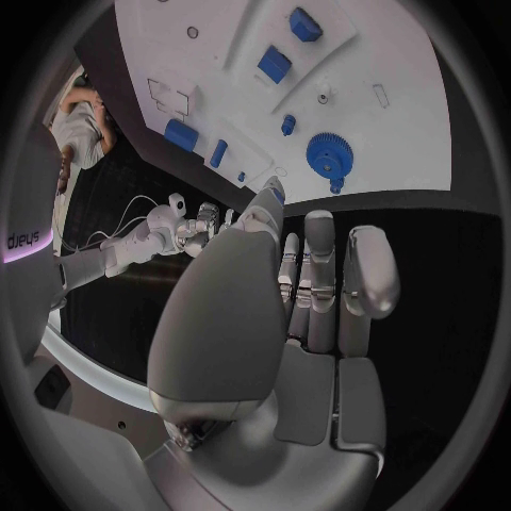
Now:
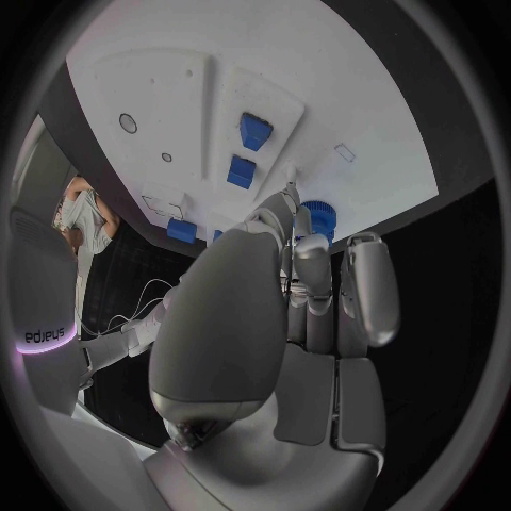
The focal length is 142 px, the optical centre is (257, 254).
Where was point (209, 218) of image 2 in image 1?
[215, 125]
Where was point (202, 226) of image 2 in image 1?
[205, 135]
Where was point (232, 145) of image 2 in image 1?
[274, 34]
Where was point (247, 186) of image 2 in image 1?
[277, 81]
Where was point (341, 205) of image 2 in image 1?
[360, 151]
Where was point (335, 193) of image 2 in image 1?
[359, 134]
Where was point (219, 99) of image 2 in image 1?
out of view
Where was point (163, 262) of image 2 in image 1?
[151, 185]
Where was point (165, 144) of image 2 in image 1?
[197, 16]
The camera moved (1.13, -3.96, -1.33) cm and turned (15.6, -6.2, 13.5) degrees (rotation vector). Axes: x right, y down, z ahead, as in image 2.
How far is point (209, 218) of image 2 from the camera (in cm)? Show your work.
Same point in image 1: (215, 125)
Lens distortion: too large to triangulate
Depth ≈ 21.9 cm
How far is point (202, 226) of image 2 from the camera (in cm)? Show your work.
Same point in image 1: (205, 135)
Lens distortion: too large to triangulate
Depth ≈ 27.5 cm
